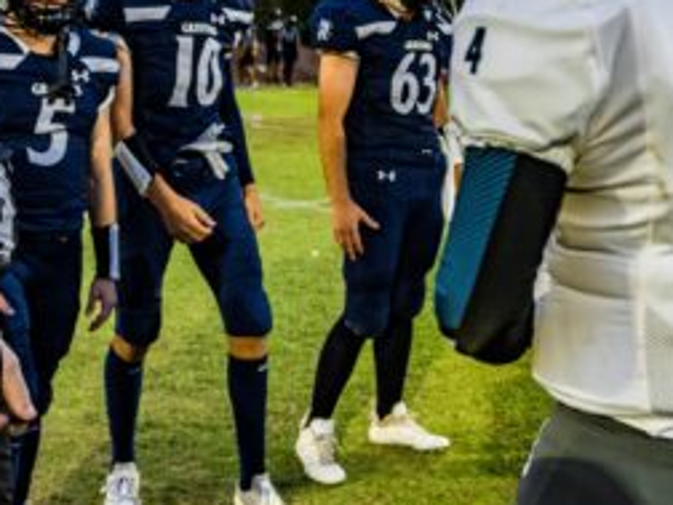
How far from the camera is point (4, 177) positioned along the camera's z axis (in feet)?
8.93

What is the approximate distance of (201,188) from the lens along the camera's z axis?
4786 millimetres

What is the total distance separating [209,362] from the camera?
6703 mm

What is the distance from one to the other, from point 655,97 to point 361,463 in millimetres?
3909

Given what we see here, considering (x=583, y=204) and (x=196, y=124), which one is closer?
(x=583, y=204)

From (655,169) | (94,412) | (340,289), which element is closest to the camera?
(655,169)

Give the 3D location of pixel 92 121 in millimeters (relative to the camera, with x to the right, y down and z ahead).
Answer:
(-901, -492, 4300)

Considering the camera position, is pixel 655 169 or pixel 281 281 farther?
pixel 281 281

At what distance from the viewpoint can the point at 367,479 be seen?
5111 mm

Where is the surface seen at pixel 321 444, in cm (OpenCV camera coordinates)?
(-6, 84, 516)

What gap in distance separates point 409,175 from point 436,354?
2.07 m

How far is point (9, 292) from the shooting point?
158 inches

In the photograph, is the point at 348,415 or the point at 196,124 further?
the point at 348,415

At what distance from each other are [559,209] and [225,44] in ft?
11.2

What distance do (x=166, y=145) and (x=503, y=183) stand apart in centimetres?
329

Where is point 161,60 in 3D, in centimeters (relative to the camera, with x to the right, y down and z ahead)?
(-72, -80, 474)

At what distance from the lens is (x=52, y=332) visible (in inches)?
174

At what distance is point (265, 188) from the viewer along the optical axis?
13.2 metres

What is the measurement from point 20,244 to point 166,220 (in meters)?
0.61

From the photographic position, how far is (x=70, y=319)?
14.6ft

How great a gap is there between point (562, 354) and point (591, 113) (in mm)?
418

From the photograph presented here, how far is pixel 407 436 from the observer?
550cm

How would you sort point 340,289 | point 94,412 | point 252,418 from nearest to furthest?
point 252,418 → point 94,412 → point 340,289
